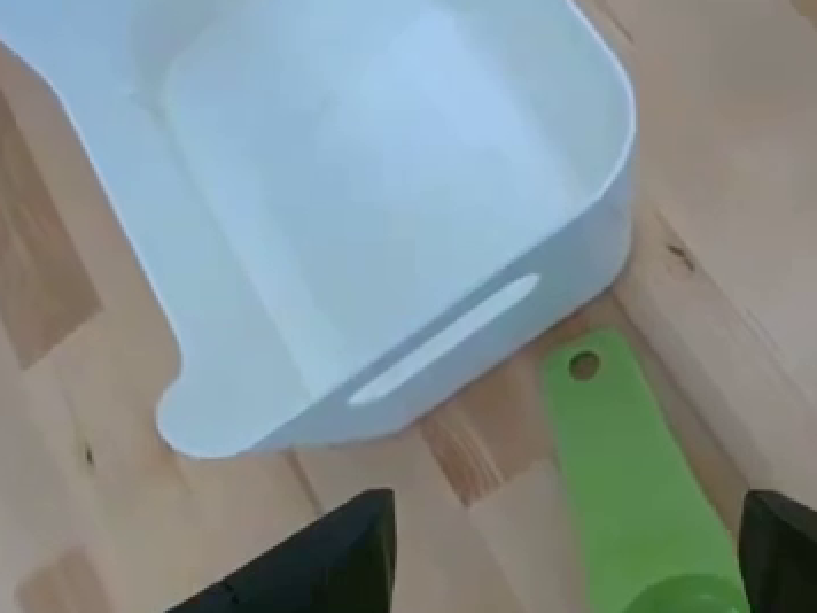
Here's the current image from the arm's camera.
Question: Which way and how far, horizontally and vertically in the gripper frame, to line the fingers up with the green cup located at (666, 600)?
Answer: Right 1.4 inches and down 2.8 inches

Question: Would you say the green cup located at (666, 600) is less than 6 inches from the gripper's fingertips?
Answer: Yes

